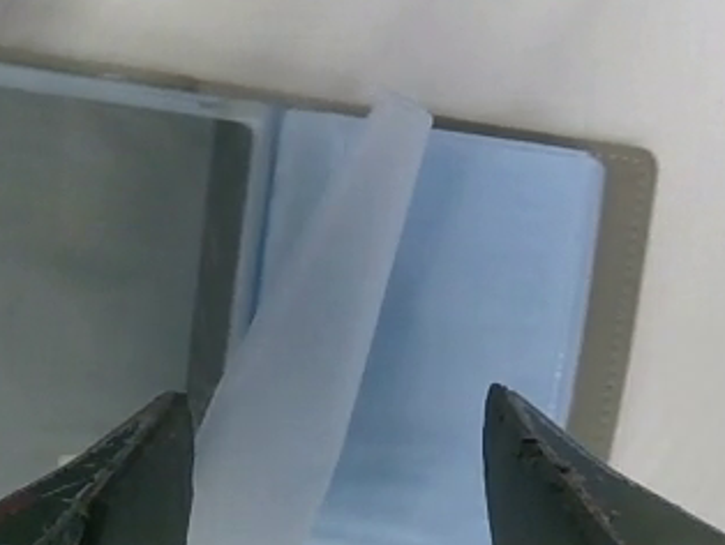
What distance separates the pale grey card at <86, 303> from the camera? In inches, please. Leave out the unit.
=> 7.0
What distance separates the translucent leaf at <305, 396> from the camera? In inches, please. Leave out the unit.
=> 7.0
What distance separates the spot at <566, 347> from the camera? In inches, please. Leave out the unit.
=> 7.3
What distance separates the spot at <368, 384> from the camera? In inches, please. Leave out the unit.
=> 7.1
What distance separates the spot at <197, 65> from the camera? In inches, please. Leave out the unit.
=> 7.2
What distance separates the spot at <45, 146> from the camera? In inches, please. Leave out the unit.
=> 6.9
